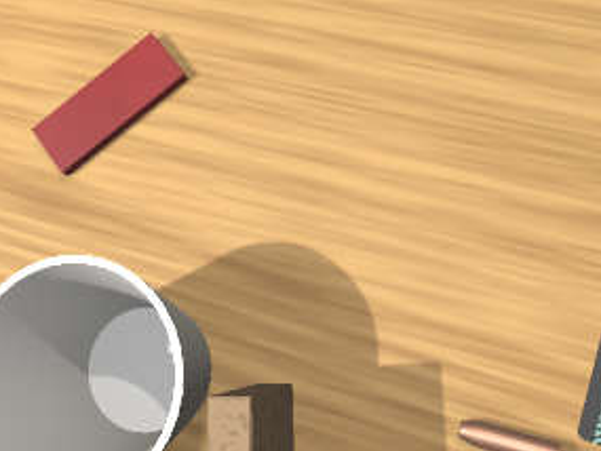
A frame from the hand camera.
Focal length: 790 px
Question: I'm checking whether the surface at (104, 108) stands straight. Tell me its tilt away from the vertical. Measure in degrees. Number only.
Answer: 90

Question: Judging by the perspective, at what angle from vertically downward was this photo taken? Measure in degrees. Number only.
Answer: 12

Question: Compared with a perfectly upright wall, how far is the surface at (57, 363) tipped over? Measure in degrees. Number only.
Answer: 9

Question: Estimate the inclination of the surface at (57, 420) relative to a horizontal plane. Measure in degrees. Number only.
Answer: 81

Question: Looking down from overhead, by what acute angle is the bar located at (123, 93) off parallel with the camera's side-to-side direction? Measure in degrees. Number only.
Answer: 38

